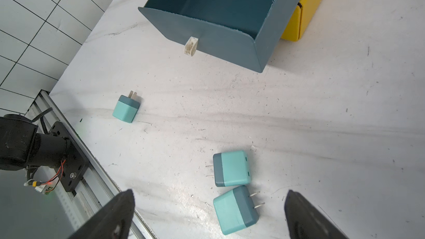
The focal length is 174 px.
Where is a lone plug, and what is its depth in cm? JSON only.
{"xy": [126, 109], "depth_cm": 35.6}
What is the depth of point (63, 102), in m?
0.507
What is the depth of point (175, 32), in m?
0.240
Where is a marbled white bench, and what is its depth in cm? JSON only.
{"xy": [343, 135], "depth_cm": 21.9}
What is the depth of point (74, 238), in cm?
6.3
